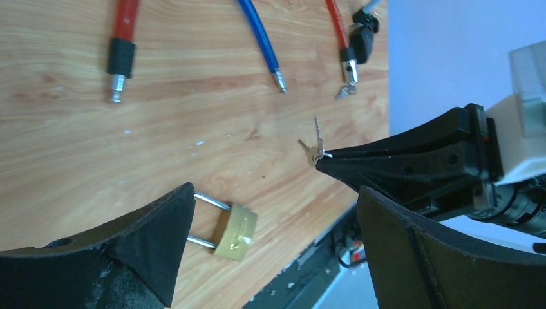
[INFO] measured depth of the point at 23,138 (inches): 6.7
[INFO] measured depth of the point at 512,194 (inches): 8.1
[INFO] measured depth of the point at 47,250 (inches): 2.4
[INFO] measured depth of the point at 353,78 (inches): 19.5
[INFO] measured depth of the point at 299,286 (inches): 17.2
